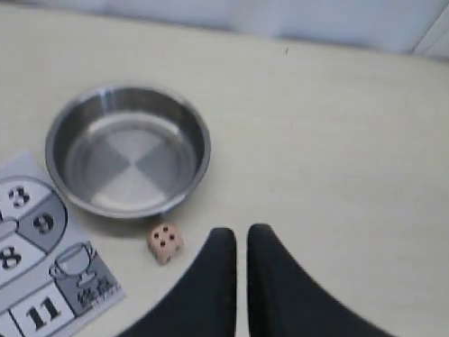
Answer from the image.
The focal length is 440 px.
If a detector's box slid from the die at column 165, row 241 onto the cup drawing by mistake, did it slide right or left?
left
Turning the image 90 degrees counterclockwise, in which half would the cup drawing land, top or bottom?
bottom
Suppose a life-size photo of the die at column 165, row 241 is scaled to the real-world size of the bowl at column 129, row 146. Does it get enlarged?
yes
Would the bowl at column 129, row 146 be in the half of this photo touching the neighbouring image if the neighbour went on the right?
no
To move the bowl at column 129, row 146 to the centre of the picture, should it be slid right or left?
right
